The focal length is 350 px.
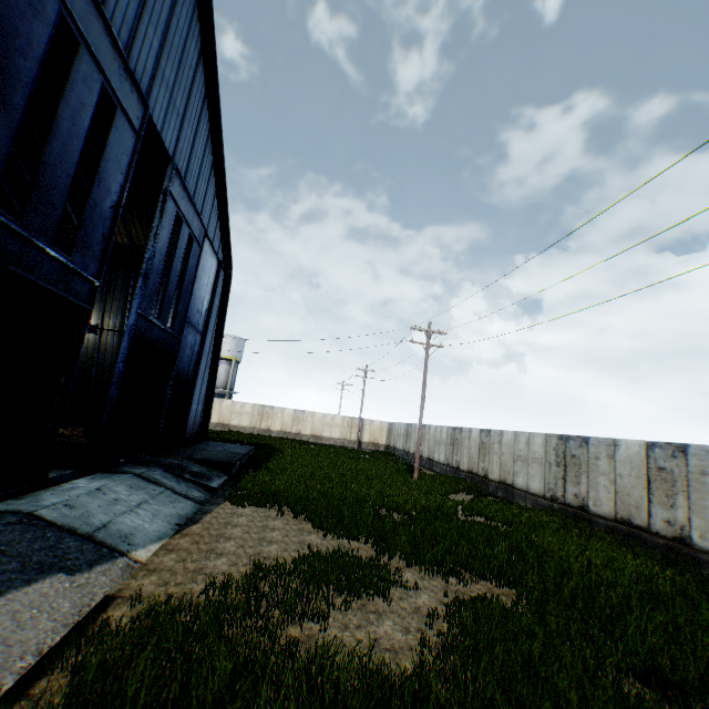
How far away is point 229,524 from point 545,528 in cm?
1098

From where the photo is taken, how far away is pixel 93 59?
7809 mm

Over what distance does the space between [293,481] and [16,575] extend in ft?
35.4

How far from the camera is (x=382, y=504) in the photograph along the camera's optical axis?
13.6m

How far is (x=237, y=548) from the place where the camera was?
26.2 ft

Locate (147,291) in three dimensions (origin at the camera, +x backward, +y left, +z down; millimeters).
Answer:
(-12094, 7048, -2135)

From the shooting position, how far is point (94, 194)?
8562 millimetres

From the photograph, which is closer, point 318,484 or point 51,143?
point 51,143

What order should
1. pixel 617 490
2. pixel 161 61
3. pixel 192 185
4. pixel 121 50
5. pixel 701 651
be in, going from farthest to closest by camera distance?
1. pixel 192 185
2. pixel 617 490
3. pixel 161 61
4. pixel 121 50
5. pixel 701 651

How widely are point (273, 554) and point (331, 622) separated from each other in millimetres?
2771

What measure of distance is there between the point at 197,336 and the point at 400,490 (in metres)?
12.9

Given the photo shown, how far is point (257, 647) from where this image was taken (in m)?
4.02

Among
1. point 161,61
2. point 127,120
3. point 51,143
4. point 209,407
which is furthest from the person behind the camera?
point 209,407

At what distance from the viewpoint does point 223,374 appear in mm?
48656

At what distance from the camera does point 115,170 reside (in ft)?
30.3

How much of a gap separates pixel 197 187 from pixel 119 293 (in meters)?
10.7

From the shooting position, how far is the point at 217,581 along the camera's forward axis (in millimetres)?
6402

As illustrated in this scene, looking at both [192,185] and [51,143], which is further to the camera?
[192,185]

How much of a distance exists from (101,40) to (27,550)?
10421mm

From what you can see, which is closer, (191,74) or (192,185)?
(191,74)

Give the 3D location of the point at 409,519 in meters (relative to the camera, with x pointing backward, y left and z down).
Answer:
(-11.97, -1.85, 5.55)

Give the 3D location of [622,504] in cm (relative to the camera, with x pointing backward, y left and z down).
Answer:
(-1247, -941, 528)

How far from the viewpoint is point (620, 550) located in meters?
10.3
